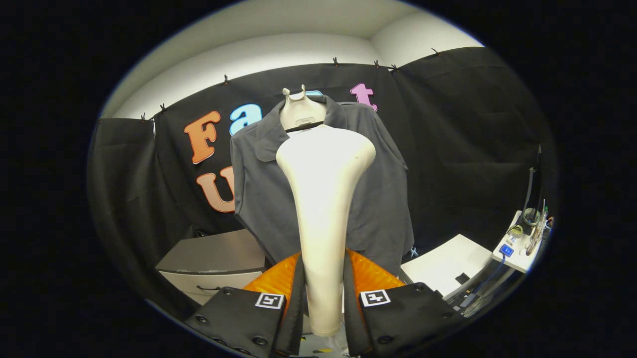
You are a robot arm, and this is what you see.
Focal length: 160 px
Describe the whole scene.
A pale object with a wide rounded top stands upright between the gripper's jaws, in front of a dark grey garment. Black cloth hangs around the space, with large colourful letters on it and a white wall above. A low grey cabinet is on the left, and white surfaces with small items are on the right.

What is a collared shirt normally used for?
It is worn as clothing on the upper body.

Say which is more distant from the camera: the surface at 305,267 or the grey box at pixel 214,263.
grey box at pixel 214,263

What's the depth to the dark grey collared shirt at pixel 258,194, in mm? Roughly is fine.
371

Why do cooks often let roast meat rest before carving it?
Resting helps the meat keep more of its juices when it is cut.

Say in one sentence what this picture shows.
A wide-angle view from a gripper shows a pale, smooth, long-handled object in front of a dark collared shirt, with black curtains and colourful letters behind.

